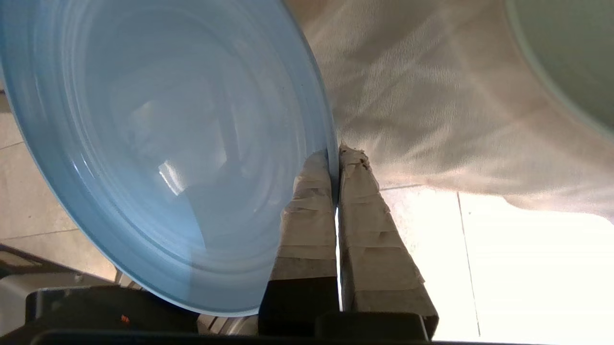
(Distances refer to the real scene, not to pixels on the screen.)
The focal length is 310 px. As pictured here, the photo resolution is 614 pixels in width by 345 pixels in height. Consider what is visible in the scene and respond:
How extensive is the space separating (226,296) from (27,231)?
4.552 ft

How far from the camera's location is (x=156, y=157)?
186 millimetres

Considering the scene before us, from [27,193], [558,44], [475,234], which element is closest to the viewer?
[558,44]

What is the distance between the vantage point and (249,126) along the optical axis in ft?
0.51

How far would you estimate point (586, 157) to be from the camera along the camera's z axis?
13.1 centimetres

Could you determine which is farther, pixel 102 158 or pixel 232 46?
pixel 102 158

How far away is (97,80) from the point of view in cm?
16.7

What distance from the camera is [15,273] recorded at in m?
0.38

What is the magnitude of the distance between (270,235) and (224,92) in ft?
0.26

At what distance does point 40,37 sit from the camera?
150 mm

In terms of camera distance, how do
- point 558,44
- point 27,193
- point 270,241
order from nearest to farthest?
point 558,44 → point 270,241 → point 27,193

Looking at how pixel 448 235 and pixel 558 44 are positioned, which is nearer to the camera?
pixel 558 44

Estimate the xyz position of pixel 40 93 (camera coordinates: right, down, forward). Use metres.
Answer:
(-0.146, -0.043, 0.165)

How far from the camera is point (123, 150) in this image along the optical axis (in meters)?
0.19

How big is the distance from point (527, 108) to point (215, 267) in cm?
18.6

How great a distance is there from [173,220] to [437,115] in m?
0.17

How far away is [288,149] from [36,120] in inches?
5.70

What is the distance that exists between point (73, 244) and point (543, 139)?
52.36 inches

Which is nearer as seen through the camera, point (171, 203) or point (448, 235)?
point (171, 203)

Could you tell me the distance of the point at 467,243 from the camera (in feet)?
2.01

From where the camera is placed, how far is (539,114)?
135mm

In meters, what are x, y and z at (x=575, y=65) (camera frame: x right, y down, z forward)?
(0.108, -0.044, 0.123)

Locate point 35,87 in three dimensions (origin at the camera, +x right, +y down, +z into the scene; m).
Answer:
(-0.146, -0.046, 0.162)
